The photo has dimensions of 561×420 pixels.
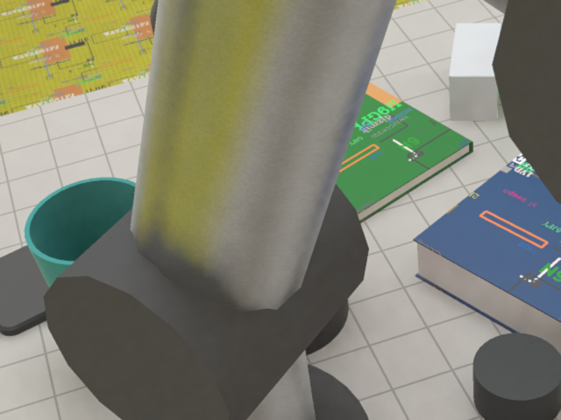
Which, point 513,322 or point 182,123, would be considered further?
point 513,322

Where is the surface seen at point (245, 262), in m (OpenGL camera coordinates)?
(-0.014, -0.021, -0.479)

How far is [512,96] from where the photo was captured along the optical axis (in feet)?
1.078

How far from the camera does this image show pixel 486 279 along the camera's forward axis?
2.374ft

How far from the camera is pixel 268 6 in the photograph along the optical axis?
36.9 cm

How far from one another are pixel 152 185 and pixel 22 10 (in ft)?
8.726

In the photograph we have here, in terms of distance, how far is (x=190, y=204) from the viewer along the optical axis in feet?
1.499

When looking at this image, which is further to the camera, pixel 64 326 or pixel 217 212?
pixel 64 326

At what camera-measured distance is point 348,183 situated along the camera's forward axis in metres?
0.846

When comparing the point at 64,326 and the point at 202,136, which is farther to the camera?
the point at 64,326

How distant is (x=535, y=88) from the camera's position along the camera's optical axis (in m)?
0.322

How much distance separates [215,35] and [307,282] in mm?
178

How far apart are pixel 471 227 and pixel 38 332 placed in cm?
29.5

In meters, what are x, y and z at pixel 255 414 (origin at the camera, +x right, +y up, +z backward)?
(-0.012, -0.099, -0.568)

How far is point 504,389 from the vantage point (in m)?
0.662

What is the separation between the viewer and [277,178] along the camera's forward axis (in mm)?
436

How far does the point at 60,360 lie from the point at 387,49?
0.405m
